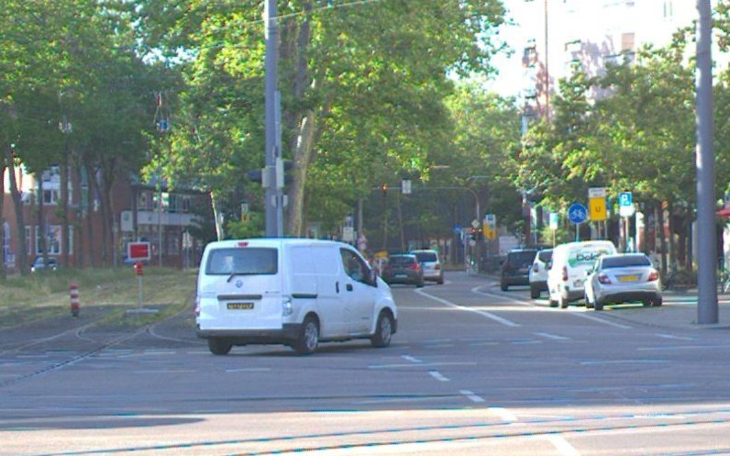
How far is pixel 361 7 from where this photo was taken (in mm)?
79078

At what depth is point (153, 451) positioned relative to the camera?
988 inches

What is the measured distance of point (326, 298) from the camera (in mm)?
49495

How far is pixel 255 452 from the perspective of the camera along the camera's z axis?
25004mm
